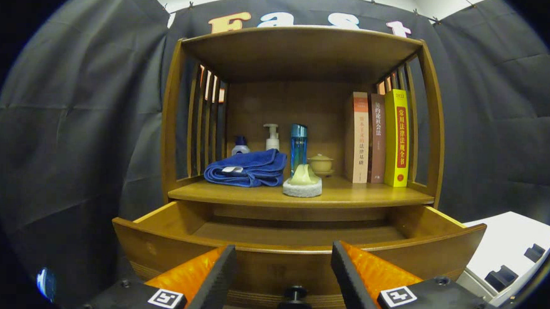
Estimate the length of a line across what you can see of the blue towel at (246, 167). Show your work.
Actual span ≈ 19.4 cm
Endpoints: (204, 170), (284, 166)
Apparent span = √((284 − 204)² + (170 − 166)²) = 80 px
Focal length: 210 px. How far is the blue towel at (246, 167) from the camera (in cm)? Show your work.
Depth = focal length × actual span / apparent span = 210 × 19.4 / 80 = 50.9 cm
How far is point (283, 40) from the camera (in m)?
0.39
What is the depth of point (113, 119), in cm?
71.7
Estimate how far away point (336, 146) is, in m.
0.69
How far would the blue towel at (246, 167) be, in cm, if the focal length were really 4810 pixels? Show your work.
Depth = focal length × actual span / apparent span = 4810 × 19.4 / 80 = 1166.4 cm
